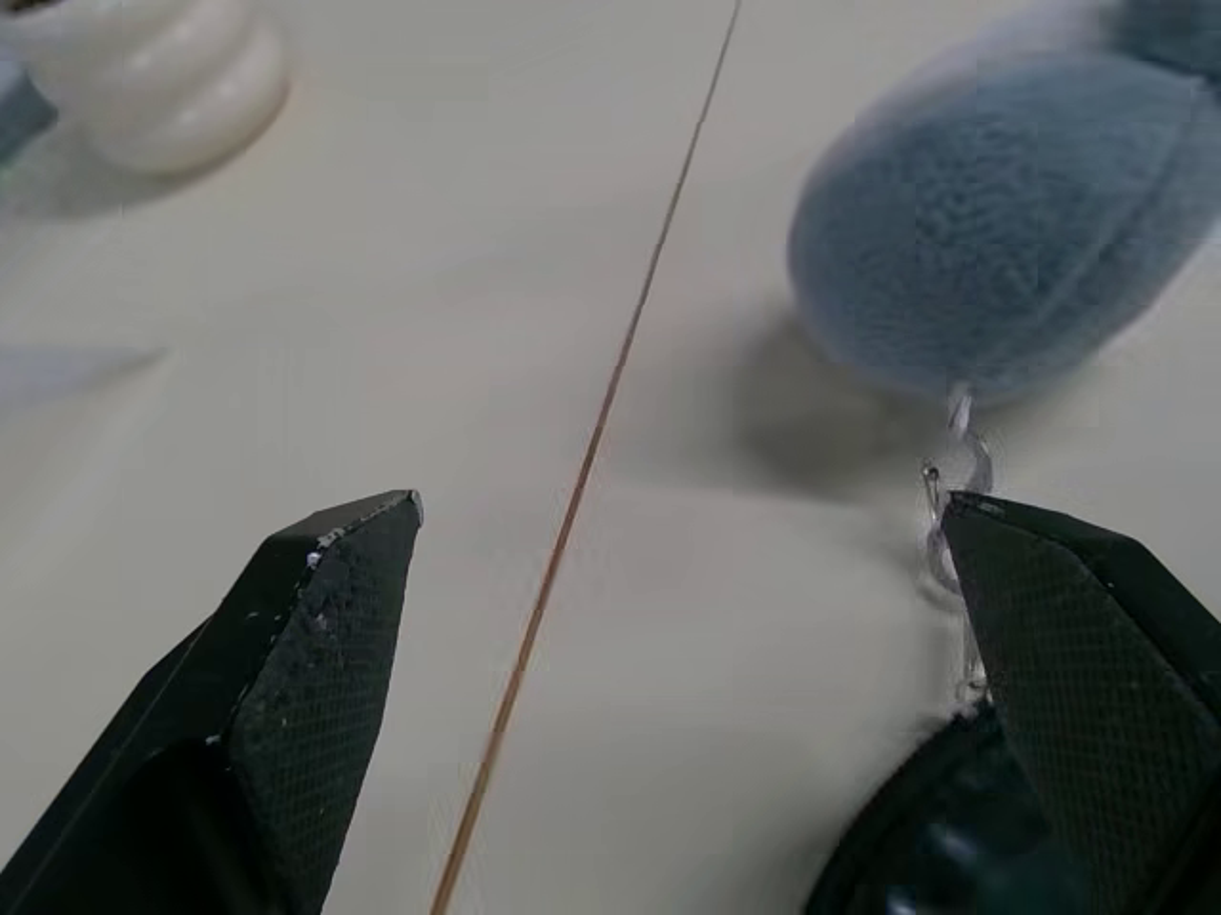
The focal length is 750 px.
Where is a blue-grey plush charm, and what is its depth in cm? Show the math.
Location: (989, 229)
Opposite edges: (976, 80), (1097, 347)
Apparent size = sqrt((1097 - 976)**2 + (347 - 80)**2) = 293 px
True size ~ 5.0 cm
Distance = focal length * true size / apparent size = 750 * 5.0 / 293 = 12.8 cm
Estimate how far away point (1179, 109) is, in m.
0.107
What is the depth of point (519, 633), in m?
0.171
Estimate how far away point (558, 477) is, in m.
0.191
